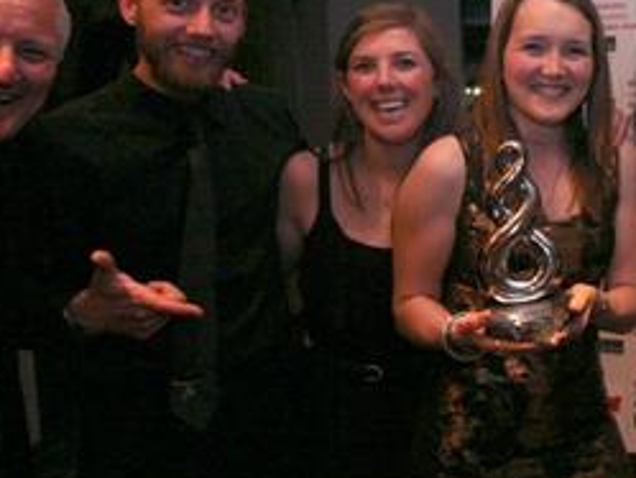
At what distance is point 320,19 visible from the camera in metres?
10.2

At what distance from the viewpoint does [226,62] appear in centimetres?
214

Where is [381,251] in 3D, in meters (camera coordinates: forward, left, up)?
(2.07, -0.12, -0.02)

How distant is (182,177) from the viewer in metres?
2.05

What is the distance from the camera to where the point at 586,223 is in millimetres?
1897

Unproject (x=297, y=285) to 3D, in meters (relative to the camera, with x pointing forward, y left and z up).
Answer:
(2.23, 0.04, -0.09)

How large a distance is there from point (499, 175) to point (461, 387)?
37 centimetres

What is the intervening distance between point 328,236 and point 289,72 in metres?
8.17

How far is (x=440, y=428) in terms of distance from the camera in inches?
74.1

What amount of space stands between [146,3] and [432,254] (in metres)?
0.71

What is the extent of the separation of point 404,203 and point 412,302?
175 millimetres

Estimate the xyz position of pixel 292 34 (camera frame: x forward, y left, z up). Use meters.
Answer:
(10.09, 0.21, 1.83)

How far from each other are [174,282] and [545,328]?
691mm

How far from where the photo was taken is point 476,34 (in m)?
11.0

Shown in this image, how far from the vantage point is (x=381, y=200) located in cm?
214

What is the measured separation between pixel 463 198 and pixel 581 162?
24 centimetres

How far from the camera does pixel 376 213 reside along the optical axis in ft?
6.96

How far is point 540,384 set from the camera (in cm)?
185
